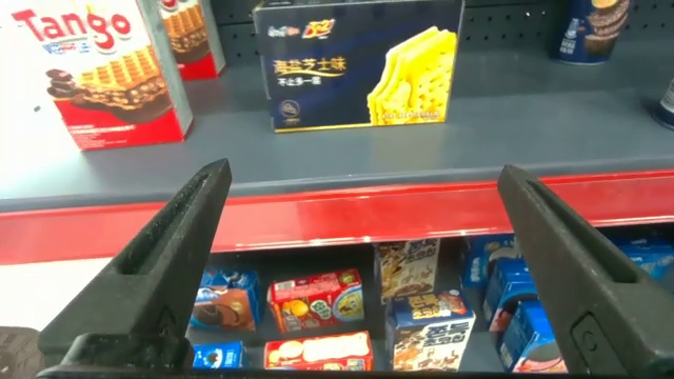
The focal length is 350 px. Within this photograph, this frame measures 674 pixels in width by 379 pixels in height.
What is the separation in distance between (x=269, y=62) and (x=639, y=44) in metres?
0.53

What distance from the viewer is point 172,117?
303mm

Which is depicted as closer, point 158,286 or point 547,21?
point 158,286

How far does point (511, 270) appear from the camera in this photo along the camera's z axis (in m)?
0.54

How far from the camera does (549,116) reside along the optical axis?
13.02 inches

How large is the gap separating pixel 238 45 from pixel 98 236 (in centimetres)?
31.2

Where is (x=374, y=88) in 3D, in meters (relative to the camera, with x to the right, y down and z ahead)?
(0.030, -0.090, 0.300)

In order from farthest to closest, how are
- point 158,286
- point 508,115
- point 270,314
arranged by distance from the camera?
point 270,314, point 508,115, point 158,286

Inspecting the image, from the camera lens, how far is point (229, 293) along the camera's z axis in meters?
0.55

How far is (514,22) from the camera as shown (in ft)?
1.56

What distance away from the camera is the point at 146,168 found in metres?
0.28

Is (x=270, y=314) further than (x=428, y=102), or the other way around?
(x=270, y=314)

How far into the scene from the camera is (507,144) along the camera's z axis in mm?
293

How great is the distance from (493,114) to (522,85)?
8.7 centimetres

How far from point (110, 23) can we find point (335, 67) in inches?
6.67

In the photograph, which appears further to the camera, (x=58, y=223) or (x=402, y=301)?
(x=402, y=301)

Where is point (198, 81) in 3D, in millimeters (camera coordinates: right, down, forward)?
(-175, -140, 435)

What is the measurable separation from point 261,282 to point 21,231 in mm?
385

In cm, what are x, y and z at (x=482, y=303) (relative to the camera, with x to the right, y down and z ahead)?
(24.6, 18.8, 59.8)

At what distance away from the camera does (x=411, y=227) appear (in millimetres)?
264

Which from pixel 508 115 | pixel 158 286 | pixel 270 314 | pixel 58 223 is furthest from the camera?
pixel 270 314

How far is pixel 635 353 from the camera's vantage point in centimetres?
6.6

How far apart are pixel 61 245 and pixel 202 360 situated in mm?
292
